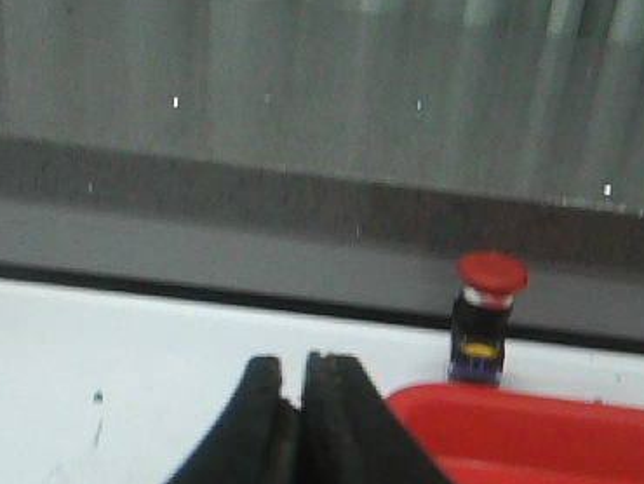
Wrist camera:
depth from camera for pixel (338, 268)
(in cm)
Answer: Pixel (338, 268) appears at a camera distance of 55.1 cm.
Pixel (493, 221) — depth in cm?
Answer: Pixel (493, 221) lies at roughly 52.8 cm from the camera.
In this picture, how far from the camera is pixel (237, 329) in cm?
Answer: Measured from the camera, pixel (237, 329) is 53.1 cm away.
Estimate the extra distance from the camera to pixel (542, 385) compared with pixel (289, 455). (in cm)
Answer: The depth of pixel (542, 385) exceeds that of pixel (289, 455) by 41.1 cm.
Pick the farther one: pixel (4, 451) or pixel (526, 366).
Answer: From the camera's viewpoint, the farther of pixel (4, 451) and pixel (526, 366) is pixel (526, 366).
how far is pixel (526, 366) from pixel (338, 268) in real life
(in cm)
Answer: Measured in 3D, the distance from pixel (338, 268) to pixel (526, 366) is 13.1 cm.
